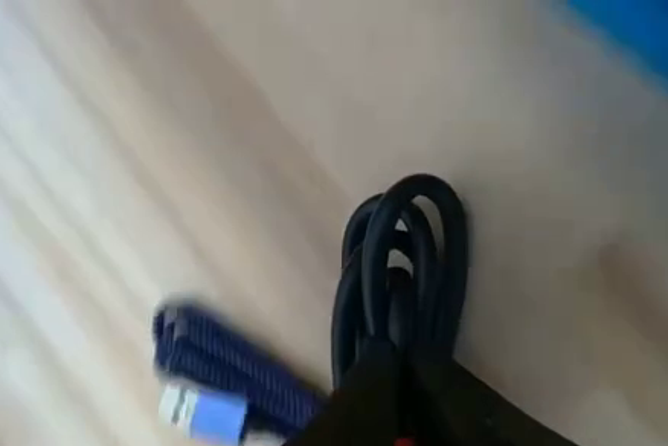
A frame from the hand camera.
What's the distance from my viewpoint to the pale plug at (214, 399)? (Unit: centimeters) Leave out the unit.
14.6
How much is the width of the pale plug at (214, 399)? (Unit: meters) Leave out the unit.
0.016
